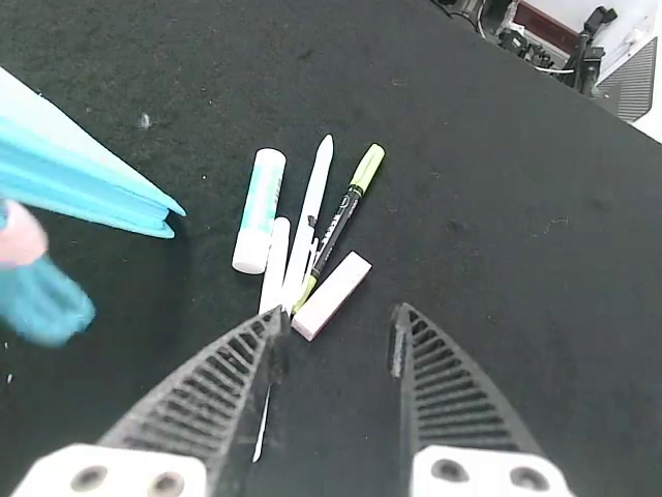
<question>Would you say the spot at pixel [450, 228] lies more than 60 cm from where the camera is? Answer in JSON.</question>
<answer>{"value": false}</answer>
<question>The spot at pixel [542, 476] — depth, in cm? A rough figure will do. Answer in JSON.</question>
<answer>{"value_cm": 8}</answer>
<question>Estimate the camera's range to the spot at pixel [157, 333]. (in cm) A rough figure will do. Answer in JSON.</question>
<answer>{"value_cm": 26}</answer>
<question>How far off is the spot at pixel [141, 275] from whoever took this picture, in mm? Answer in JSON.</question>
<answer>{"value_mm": 275}</answer>
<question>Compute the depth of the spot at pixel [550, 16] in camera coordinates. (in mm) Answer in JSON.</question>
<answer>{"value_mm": 1445}</answer>
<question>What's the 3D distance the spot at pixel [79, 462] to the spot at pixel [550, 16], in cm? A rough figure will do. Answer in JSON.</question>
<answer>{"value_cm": 172}</answer>
